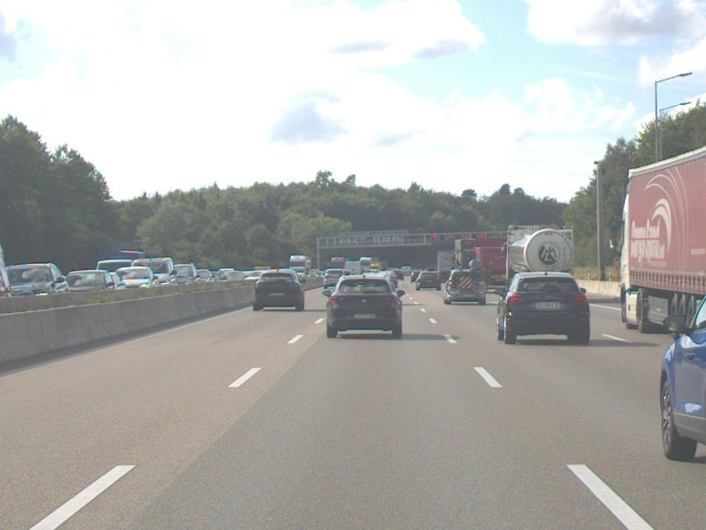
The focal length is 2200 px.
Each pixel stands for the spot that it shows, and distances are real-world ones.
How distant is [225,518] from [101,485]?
2189 mm

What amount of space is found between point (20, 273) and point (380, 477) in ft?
111

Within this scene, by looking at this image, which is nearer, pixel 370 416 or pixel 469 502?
pixel 469 502

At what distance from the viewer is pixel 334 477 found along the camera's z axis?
16.2 metres

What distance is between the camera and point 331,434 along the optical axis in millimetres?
20263

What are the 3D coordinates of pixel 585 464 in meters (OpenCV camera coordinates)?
(1.82, 1.55, 17.16)

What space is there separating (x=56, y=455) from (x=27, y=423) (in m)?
3.70

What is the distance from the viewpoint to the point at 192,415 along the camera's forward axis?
23224mm

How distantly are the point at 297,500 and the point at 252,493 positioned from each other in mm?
520

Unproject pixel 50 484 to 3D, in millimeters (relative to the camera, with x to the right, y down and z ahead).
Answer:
(-2158, 1557, 15732)

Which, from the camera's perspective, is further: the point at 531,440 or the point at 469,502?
the point at 531,440

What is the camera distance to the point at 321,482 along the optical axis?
15.8 meters

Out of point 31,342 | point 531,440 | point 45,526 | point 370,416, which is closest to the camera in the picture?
point 45,526

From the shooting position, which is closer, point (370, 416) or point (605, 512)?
point (605, 512)

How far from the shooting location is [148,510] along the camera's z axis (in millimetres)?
14071

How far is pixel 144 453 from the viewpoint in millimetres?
18398

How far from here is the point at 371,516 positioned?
1376cm

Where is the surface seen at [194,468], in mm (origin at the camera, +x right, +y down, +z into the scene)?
(-1223, 1565, 16996)

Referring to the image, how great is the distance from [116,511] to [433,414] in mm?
9661

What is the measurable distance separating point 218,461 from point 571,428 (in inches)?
185

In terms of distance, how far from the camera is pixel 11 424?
71.9 feet

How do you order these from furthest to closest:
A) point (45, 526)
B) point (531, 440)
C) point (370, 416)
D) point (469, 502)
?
point (370, 416)
point (531, 440)
point (469, 502)
point (45, 526)

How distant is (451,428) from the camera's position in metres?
21.3
